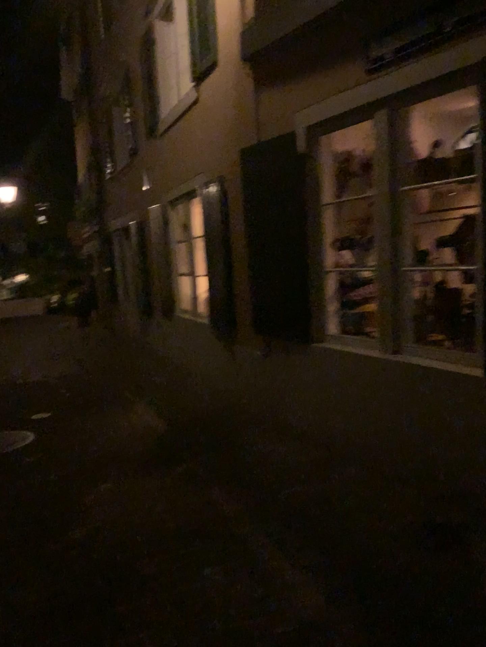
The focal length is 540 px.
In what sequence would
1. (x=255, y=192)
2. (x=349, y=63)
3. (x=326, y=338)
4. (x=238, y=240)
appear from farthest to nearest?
(x=238, y=240)
(x=255, y=192)
(x=326, y=338)
(x=349, y=63)

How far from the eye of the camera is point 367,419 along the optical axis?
139 inches

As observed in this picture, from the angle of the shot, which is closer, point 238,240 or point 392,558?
point 392,558

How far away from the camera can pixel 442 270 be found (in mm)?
3018

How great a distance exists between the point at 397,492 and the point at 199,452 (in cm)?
159

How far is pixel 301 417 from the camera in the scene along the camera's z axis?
4.12 m

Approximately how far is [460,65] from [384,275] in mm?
1199

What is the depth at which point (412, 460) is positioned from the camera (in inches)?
127

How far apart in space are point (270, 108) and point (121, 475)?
2.92 metres

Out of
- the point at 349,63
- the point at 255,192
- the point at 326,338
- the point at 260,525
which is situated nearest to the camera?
the point at 260,525

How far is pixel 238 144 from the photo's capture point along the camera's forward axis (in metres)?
4.58

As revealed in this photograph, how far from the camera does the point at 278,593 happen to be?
7.85ft

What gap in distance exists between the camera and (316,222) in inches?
153

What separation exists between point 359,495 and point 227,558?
93 centimetres

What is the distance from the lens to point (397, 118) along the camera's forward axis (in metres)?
3.21

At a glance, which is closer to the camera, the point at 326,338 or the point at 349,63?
the point at 349,63

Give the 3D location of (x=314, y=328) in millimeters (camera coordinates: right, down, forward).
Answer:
(535, 91, 4020)

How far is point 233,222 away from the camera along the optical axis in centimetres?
477

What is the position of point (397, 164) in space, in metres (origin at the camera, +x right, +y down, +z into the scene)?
(0.93, -0.91, 3.23)

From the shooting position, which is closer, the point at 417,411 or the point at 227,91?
the point at 417,411

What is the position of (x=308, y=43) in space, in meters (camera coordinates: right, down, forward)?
(0.45, -1.83, 3.62)

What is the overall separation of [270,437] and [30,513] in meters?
1.82

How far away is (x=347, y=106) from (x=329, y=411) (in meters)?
2.06
